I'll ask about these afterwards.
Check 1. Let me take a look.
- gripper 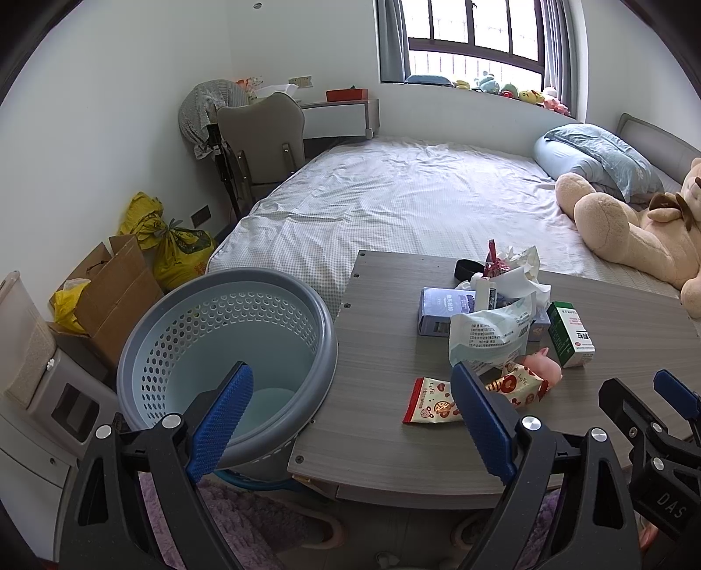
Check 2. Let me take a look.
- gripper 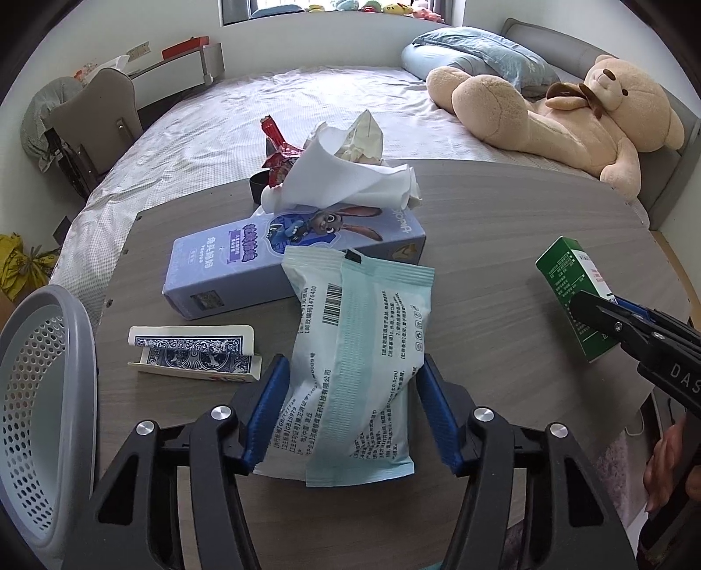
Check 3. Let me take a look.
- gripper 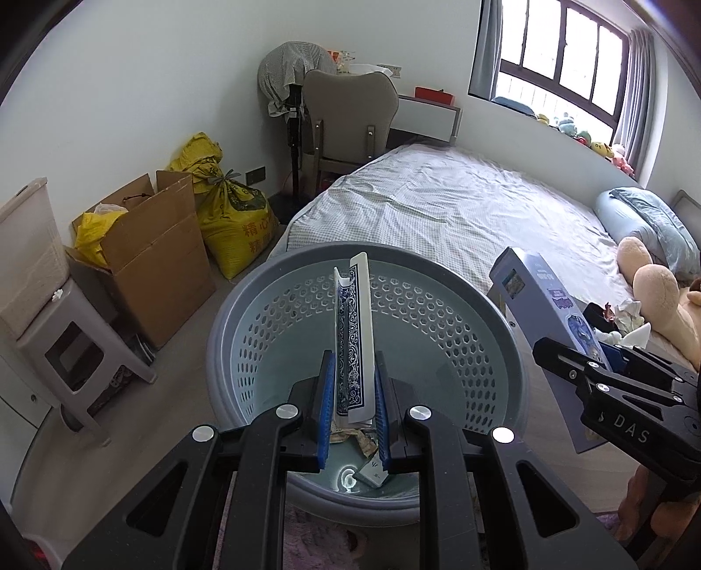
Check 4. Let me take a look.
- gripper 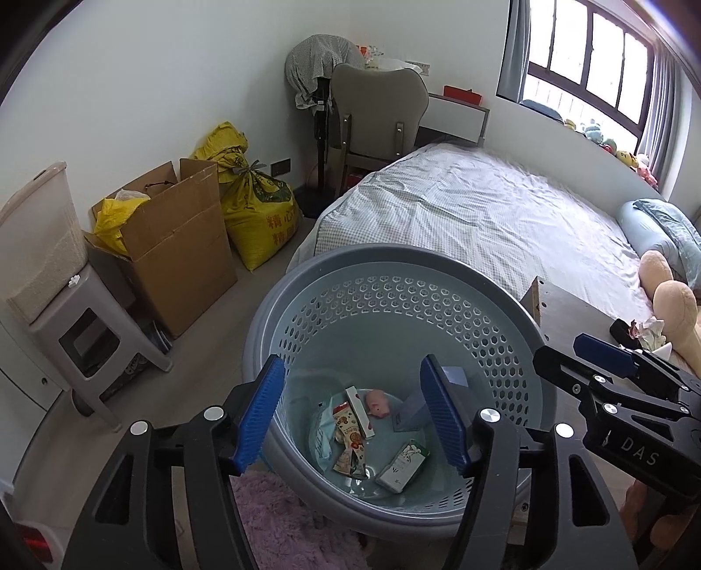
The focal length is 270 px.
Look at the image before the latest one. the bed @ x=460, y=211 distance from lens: 67cm
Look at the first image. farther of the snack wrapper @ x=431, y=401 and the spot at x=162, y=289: the spot at x=162, y=289
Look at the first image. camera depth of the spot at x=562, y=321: 24cm
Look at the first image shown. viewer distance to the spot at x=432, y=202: 74cm
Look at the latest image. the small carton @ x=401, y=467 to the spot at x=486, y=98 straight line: 189cm
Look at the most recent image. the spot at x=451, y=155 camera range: 102cm
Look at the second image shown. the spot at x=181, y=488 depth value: 9cm
